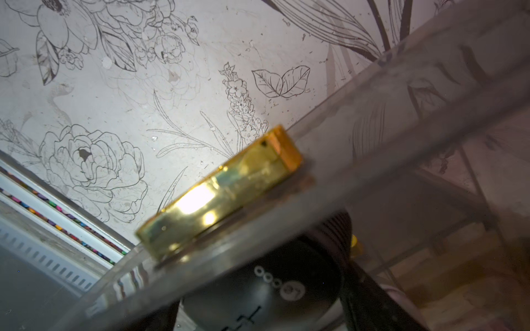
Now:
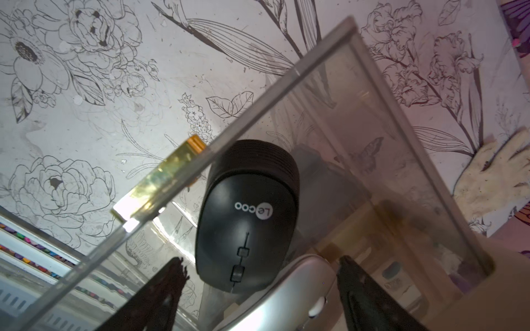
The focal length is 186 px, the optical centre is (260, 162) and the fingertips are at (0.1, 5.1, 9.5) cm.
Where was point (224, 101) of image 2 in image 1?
[273, 76]
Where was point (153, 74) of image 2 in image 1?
[192, 36]
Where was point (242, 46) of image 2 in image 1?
[305, 5]
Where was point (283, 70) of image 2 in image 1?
[353, 40]
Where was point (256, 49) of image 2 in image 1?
[323, 9]
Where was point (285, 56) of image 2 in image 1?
[358, 22]
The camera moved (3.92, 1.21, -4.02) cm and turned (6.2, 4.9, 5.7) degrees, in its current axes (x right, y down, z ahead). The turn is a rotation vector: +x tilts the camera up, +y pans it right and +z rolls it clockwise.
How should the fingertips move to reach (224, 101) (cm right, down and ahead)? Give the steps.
Match in image 1: (273, 76)
Lens distortion: small
Corrected for the turn = (273, 76) rotated by (-6.2, -4.9, -5.7) degrees = (250, 99)
Disparity in x = 250 − 224 = 26 px
Pixels from centre = 250 − 260 = -10 px
Depth = (focal length × move right − pixels from centre × move ahead) / disparity = (186 × 3.92 − (-10) × (-4.02)) / 26 = (729.12 − 40.2) / 26 = 688.92 / 26 = 26.5 cm
Right of the camera ≈ -5.1 cm
Down from the camera ≈ -8.1 cm
Offset = (right, down, depth) − fingertips = (-5.1, -8.1, 26.5) − (0.1, 5.1, 9.5) = (-5.2, -13.2, 17.0) cm
Between the fingers? no
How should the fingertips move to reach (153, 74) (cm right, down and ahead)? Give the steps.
Match in image 1: (192, 36)
Lens distortion: small
Corrected for the turn = (192, 36) rotated by (-6.2, -4.9, -5.7) degrees = (167, 67)
Disparity in x = 167 − 153 = 14 px
Pixels from centre = 167 − 260 = -93 px
Depth = (focal length × move right − pixels from centre × move ahead) / disparity = (186 × 3.92 − (-93) × (-4.02)) / 14 = (729.12 − 373.86) / 14 = 355.26 / 14 = 25.4 cm
Right of the camera ≈ -14.6 cm
Down from the camera ≈ -11.1 cm
Offset = (right, down, depth) − fingertips = (-14.6, -11.1, 25.4) − (0.1, 5.1, 9.5) = (-14.7, -16.2, 15.9) cm
Between the fingers? no
